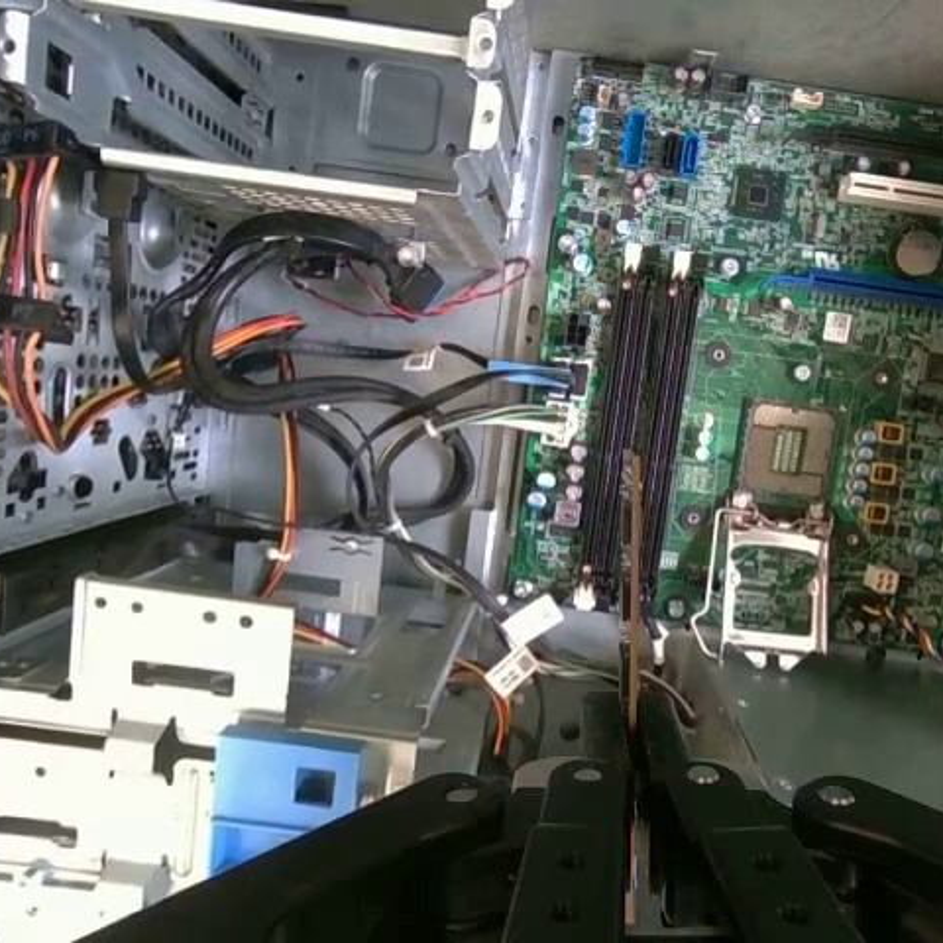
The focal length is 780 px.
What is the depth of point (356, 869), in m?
0.089
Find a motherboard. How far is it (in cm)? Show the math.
Position in the image: (818, 303)
Edge pixels: (752, 648), (850, 95)
Span in the image = √((850 - 752)² + (648 - 95)²) = 562 px
True span ≈ 24.6 cm
Distance = focal length × true span / span in the image = 780 × 24.6 / 562 = 34.1 cm
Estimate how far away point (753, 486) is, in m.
0.353
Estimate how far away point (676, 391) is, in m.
0.344
